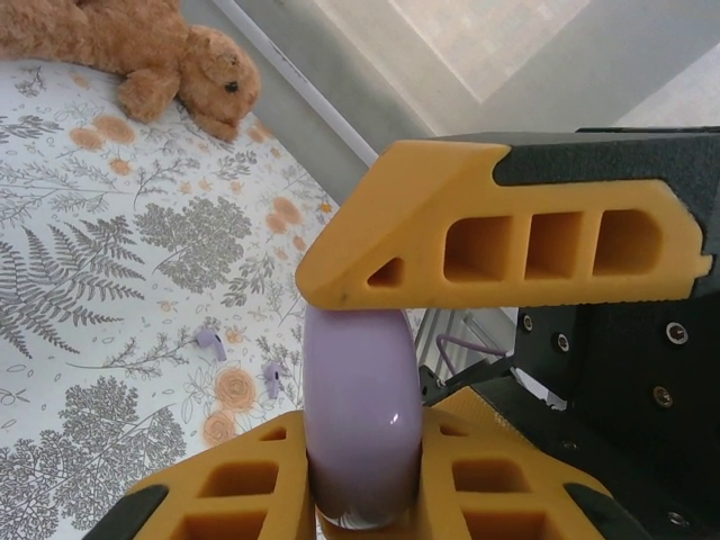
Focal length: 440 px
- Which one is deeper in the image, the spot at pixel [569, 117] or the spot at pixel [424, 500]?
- the spot at pixel [569, 117]
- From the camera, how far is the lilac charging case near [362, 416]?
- 2.7 inches
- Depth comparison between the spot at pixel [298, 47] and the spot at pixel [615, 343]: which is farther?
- the spot at pixel [298, 47]
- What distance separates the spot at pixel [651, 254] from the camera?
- 2.8 inches
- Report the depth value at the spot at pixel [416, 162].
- 2.9 inches
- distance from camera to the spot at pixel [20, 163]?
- 14.4 inches
